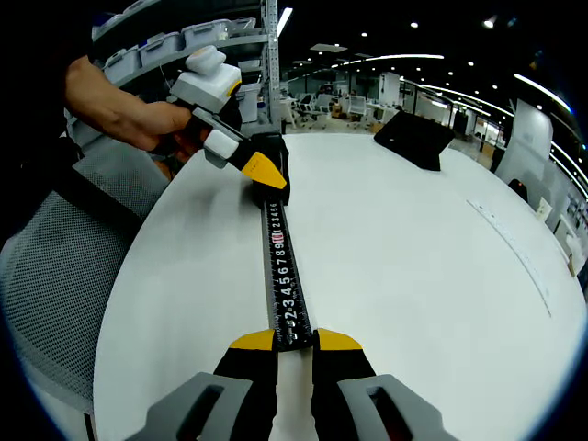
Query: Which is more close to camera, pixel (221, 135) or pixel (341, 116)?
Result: Pixel (221, 135), I think.
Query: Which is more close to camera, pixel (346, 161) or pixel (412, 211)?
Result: Pixel (412, 211), I think.
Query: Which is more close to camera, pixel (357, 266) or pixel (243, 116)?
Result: Pixel (357, 266), I think.
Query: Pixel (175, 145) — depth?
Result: It's roughly 196mm from the lens.
